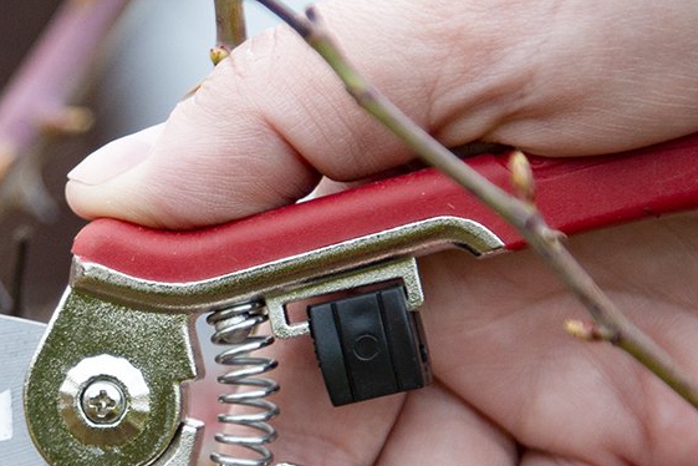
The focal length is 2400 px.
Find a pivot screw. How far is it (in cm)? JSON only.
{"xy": [103, 399], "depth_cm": 33.7}
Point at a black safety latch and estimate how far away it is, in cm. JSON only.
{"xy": [370, 344], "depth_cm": 33.4}
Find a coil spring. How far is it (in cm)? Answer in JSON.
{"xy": [243, 403], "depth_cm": 34.3}
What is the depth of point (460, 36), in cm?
32.3
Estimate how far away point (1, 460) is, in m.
0.338
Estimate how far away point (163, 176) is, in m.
0.331
